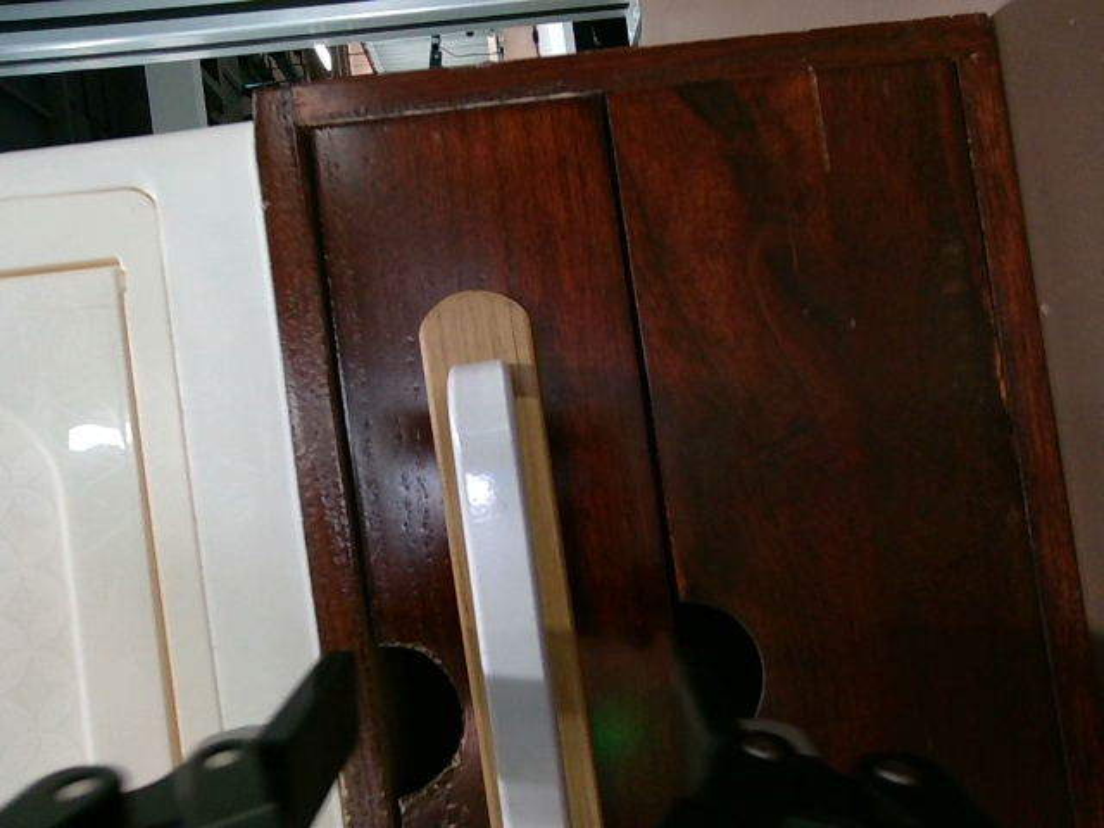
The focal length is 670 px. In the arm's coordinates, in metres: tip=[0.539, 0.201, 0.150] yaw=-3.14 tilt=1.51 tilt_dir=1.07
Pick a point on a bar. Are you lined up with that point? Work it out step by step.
Bar: at (511, 621)
Spot straight below the gripper: (548, 631)
Error right in the image: about -0.002 m
Error up in the image: about 0.020 m
Image right, in the arm's axes = (cos(yaw), sin(yaw)) = (cos(-3.14), sin(-3.14)) = (-1.000, -0.002)
Image up, in the arm's axes = (-sin(yaw), cos(yaw)) = (0.002, -1.000)
Move = error right * image right + error up * image up = -0.002 * (-1.000, -0.002) + 0.020 * (0.002, -1.000) = (0.002, -0.020) m
New position = tip + move = (0.539, 0.201) + (0.002, -0.020) = (0.541, 0.181) m
Distance to move = sqrt(0.002^2 + (-0.020)^2) = 0.02010 m
Lined up (within 0.02 m)? 0.02010 >= 0.02, so no
